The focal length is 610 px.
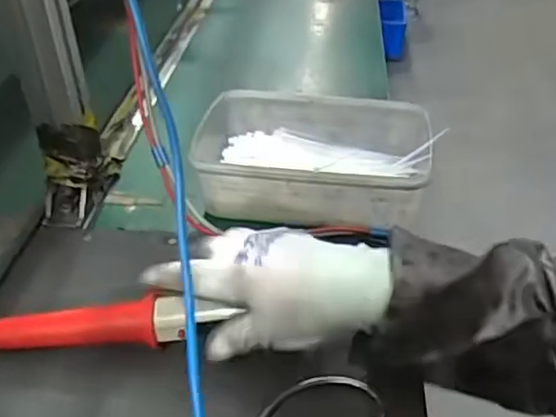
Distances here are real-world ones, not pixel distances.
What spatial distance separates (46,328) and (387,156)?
38.6 centimetres

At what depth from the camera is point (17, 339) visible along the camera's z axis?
1.483 ft

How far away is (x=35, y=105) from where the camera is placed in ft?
1.85

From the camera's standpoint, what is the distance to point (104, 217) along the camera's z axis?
1.971 feet

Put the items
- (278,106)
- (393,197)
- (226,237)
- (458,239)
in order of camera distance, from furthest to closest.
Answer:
(458,239), (278,106), (393,197), (226,237)

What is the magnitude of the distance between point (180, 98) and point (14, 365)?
1.585 feet

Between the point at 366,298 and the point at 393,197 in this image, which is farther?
the point at 393,197

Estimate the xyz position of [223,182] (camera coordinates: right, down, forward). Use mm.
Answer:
(-49, -24, 562)

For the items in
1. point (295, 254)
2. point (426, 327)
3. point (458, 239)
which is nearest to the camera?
point (426, 327)

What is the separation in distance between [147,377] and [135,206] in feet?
0.73

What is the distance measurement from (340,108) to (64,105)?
10.72 inches

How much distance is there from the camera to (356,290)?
361 mm

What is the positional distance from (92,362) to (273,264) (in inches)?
6.48

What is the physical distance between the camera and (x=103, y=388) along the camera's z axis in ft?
1.40

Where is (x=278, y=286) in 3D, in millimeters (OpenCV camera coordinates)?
(1, 48, 371)

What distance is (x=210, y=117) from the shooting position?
676 millimetres

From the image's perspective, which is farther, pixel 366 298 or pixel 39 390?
pixel 39 390

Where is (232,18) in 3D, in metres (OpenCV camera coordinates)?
(-0.078, -0.331, 1.087)

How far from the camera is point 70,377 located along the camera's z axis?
0.44m

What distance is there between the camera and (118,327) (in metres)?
0.45

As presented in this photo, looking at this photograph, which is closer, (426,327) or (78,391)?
(426,327)

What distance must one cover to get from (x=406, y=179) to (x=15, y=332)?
32.9 cm

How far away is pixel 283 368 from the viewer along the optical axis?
0.43 metres
